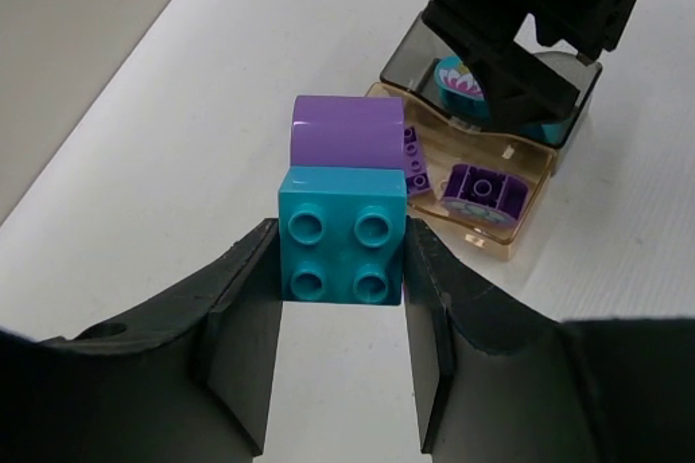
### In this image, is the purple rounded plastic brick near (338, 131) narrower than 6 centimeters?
yes

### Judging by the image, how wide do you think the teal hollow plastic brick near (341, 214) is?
about 3.0 centimeters

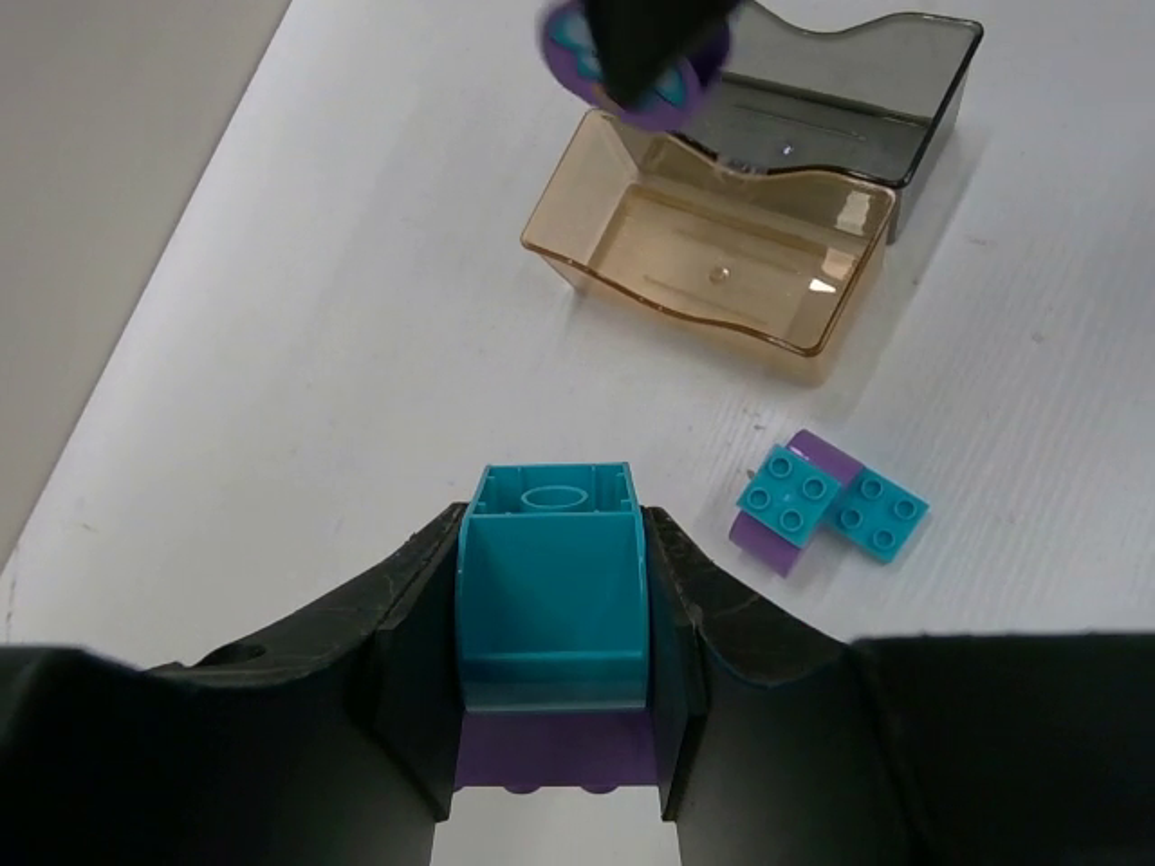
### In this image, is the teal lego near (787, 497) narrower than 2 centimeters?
no

